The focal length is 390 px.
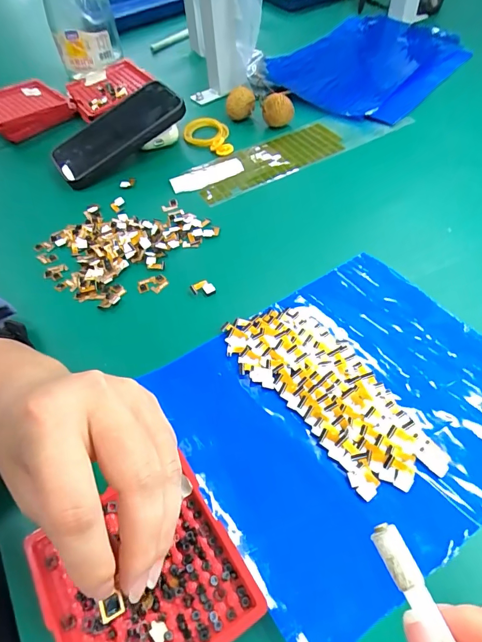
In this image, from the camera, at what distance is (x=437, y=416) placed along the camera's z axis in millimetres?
256

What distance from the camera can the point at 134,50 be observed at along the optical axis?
65.3cm

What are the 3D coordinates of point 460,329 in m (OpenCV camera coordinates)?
(0.163, 0.007, 0.299)

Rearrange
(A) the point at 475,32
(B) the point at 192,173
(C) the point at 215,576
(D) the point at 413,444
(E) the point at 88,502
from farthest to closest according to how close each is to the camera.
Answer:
(A) the point at 475,32 → (B) the point at 192,173 → (D) the point at 413,444 → (C) the point at 215,576 → (E) the point at 88,502

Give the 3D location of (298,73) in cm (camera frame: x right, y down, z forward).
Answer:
(7.8, -34.1, 55.9)

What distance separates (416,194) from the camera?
414mm

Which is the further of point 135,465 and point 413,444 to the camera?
point 413,444

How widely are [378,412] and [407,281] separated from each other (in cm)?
13.0

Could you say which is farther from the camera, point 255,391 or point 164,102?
point 164,102

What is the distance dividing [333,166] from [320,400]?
0.28 m

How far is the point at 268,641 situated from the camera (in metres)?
0.19

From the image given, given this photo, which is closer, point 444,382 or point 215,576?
point 215,576

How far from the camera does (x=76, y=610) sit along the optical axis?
0.19 meters

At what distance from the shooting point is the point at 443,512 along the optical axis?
8.73 inches

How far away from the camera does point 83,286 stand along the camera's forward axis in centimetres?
33.4

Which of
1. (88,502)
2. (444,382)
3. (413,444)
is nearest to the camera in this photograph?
(88,502)

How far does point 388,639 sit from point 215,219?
35.0 centimetres

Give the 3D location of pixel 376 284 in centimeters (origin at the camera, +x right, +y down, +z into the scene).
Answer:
(11.1, -2.9, 33.0)

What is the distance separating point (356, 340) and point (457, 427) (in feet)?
0.28

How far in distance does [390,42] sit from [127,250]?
0.55 meters

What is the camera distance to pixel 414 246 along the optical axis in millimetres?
360

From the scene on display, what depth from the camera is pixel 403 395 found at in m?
0.27

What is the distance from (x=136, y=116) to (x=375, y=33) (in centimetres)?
41.8
